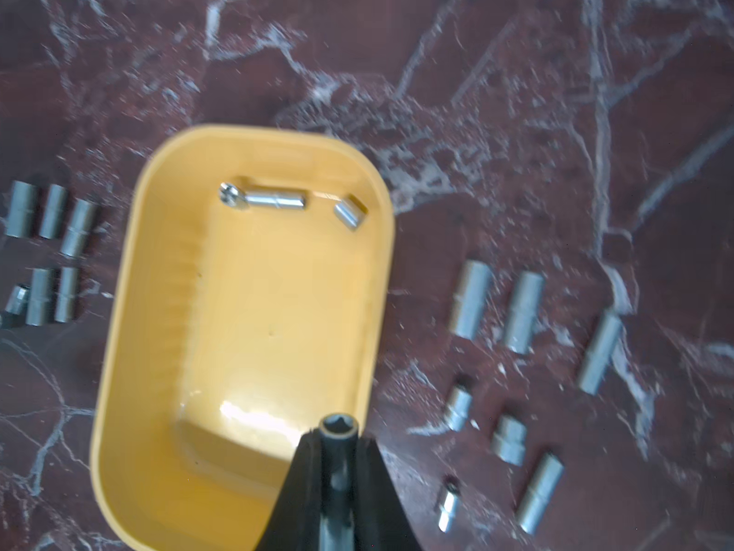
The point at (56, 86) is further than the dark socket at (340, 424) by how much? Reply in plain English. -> Around 181 mm, I think.
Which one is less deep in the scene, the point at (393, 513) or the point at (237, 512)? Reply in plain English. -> The point at (393, 513) is closest.
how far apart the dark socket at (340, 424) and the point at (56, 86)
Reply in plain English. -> Roughly 403 mm.
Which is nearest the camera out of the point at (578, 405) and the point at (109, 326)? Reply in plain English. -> The point at (578, 405) is closest.
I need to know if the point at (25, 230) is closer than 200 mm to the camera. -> No.
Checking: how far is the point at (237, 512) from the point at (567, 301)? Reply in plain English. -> Looks like 262 mm.
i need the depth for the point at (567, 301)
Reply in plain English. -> Roughly 223 mm from the viewpoint.
